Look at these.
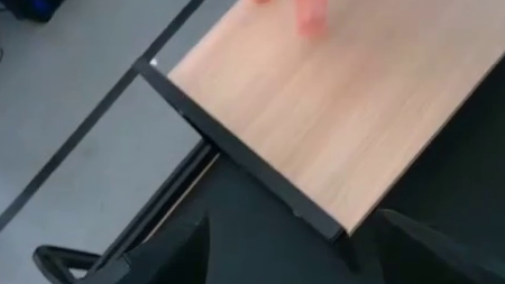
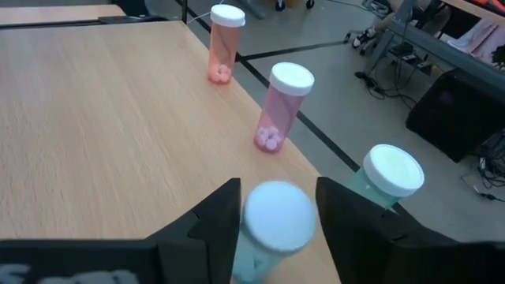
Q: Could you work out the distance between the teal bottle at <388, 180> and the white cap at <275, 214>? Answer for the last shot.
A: 0.061 metres
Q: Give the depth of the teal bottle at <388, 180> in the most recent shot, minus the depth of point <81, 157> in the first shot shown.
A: -1.523 metres
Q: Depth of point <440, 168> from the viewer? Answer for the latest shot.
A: 1.819 metres
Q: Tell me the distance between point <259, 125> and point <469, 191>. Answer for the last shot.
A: 2.140 metres
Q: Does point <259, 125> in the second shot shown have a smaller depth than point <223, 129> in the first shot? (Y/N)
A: Y
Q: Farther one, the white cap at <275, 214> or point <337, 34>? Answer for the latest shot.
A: point <337, 34>
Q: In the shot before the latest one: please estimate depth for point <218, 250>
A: 0.392 metres
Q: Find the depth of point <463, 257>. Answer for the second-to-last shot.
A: 0.068 metres
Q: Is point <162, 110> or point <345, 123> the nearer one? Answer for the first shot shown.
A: point <345, 123>
